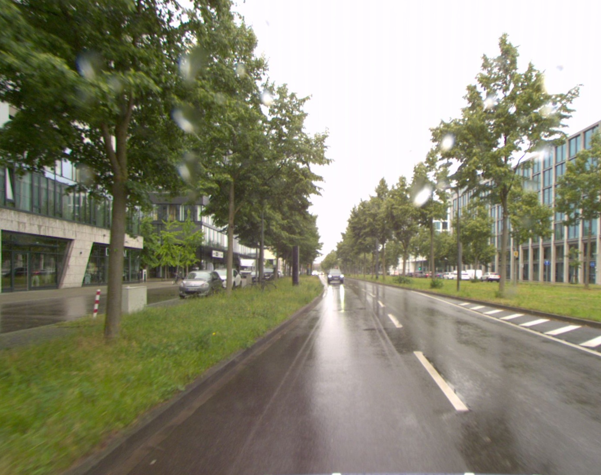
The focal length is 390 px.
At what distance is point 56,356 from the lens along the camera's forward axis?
21.0 feet

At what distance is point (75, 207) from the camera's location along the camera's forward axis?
29764mm

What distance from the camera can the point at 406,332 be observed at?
31.0ft

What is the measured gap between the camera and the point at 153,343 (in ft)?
23.5

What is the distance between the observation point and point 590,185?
1068 inches

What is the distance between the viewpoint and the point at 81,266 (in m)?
29.6

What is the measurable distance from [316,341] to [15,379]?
18.3ft

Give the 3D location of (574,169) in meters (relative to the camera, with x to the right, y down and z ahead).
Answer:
(19.11, -4.70, 26.11)

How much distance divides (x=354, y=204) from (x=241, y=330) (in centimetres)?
4067

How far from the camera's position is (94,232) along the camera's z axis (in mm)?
31383

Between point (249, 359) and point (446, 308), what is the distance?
1009cm

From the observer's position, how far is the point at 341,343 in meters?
8.33

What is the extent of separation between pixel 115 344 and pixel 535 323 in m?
10.5

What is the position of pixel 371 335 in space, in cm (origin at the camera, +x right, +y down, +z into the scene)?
(172, 232, 898)

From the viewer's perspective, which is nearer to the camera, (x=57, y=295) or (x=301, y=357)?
(x=301, y=357)

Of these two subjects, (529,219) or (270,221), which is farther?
(529,219)

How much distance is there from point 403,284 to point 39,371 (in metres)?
28.0

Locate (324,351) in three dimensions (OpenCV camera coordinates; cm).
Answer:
(53, 231, 777)

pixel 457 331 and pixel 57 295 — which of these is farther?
pixel 57 295

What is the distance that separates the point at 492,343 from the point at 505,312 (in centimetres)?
559

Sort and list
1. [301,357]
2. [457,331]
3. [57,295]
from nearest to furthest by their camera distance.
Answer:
1. [301,357]
2. [457,331]
3. [57,295]

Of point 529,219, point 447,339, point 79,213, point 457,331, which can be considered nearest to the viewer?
point 447,339

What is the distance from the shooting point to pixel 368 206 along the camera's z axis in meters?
45.3
